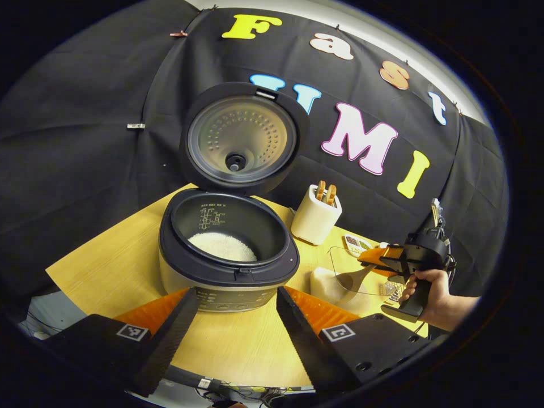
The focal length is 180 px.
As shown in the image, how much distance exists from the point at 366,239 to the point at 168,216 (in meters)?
0.88

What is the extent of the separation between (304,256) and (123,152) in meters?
0.92

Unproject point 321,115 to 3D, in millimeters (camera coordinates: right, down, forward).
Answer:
(244, -449, 713)

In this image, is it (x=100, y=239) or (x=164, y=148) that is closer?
(x=100, y=239)

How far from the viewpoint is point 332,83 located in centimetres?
64.1

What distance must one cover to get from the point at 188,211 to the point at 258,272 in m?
0.19

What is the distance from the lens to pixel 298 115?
0.28 meters

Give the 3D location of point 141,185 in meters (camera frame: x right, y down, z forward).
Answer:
(-0.672, -0.120, 0.762)

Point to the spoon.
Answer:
[353,277]

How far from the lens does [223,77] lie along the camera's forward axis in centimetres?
64.3

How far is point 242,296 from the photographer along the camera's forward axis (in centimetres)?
21.0

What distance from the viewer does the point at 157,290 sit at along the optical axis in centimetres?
24.4

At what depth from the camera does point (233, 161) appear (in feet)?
1.11

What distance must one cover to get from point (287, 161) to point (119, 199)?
864mm

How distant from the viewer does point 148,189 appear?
78.5 cm

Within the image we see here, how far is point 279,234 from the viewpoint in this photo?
1.081 ft

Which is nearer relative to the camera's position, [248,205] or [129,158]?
[248,205]

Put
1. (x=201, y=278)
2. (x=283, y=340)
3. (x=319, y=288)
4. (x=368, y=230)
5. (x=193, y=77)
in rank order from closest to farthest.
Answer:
(x=201, y=278)
(x=283, y=340)
(x=319, y=288)
(x=193, y=77)
(x=368, y=230)

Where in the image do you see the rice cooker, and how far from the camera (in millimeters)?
(226, 272), 202 millimeters
